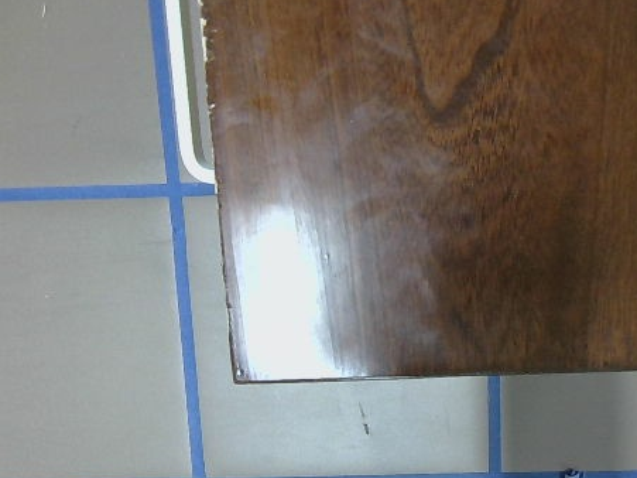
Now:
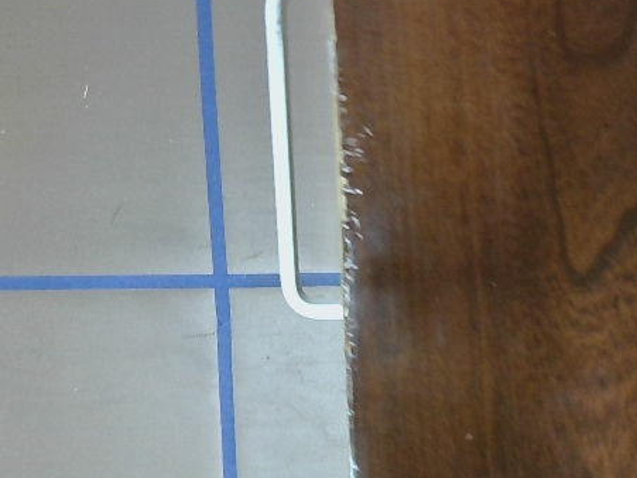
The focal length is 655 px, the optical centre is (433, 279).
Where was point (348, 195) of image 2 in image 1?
[207, 35]
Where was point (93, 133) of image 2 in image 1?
[52, 49]
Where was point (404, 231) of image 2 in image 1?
[263, 69]
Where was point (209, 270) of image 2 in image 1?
[163, 180]
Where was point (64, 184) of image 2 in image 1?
[28, 99]
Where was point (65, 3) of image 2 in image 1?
out of view
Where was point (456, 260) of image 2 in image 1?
[315, 98]
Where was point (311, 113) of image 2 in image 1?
hidden
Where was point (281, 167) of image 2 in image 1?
hidden
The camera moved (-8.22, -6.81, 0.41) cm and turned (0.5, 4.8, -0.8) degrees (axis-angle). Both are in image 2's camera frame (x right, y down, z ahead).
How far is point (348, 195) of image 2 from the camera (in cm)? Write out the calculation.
Match in image 1: (207, 35)
Lens distortion: small
Without the rotation = (207, 35) rotated by (-0.5, -4.8, 0.8) degrees = (148, 30)
Shift in x = 148 − 348 = -200 px
Pixels from centre = 148 − 433 = -285 px
Depth = (focal length × move right − pixels from centre × move ahead) / shift = (655 × (-8.22) − (-285) × 0.41) / (-200) = (-5384.1 − (-116.85)) / (-200) = -5267.25 / (-200) = 26.3 cm
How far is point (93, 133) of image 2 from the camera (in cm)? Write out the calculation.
Match in image 1: (52, 49)
Lens distortion: small
Without the rotation = (52, 49) rotated by (-0.5, -4.8, 0.8) degrees = (-21, 37)
Shift in x = -21 − 93 = -114 px
Pixels from centre = -21 − 433 = -454 px
Depth = (focal length × move right − pixels from centre × move ahead) / shift = (655 × (-8.22) − (-454) × 0.41) / (-114) = (-5384.1 − (-186.14)) / (-114) = -5197.96 / (-114) = 45.6 cm
